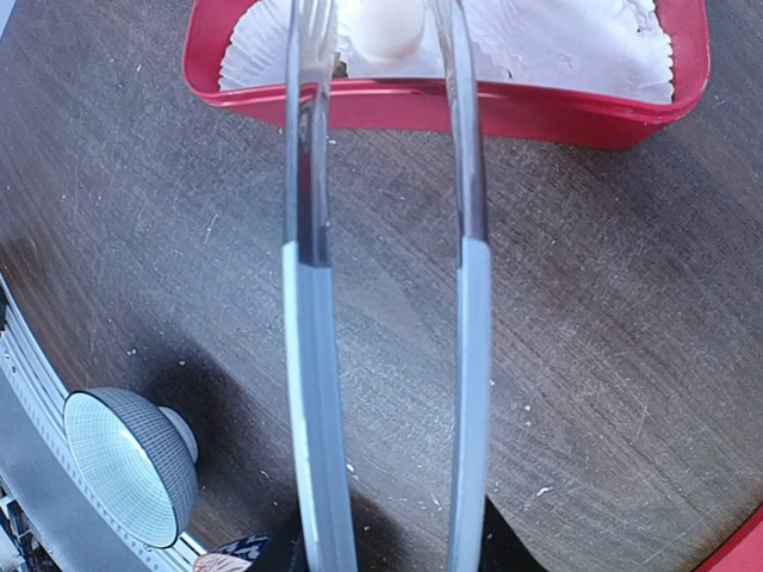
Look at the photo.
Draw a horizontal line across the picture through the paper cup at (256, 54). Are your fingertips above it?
No.
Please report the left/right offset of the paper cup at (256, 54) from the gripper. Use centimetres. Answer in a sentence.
The lateral shift required before the jaws line up with the paper cup at (256, 54) is 6.3 cm left.
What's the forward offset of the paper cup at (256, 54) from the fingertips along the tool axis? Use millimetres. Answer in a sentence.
The approach-axis offset between the TCP and the paper cup at (256, 54) is 127 mm.
